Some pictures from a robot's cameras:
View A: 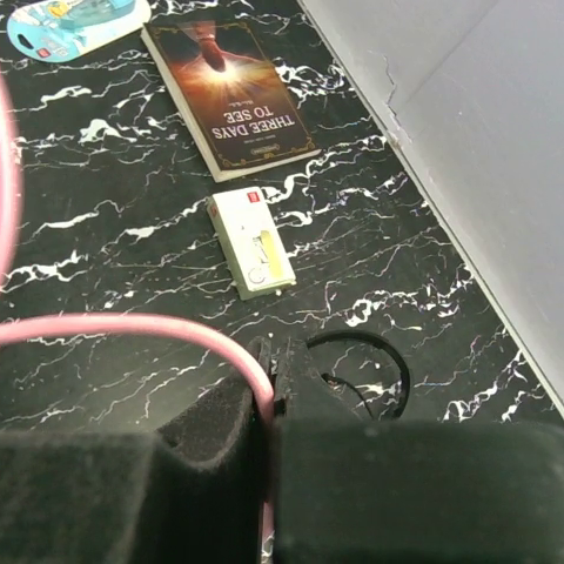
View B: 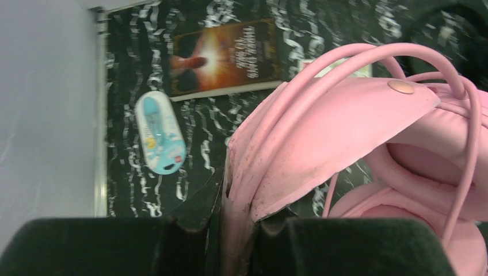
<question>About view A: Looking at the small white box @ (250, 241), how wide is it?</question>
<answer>6.0 cm</answer>
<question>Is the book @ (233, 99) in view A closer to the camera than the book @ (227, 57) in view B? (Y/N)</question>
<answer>N</answer>
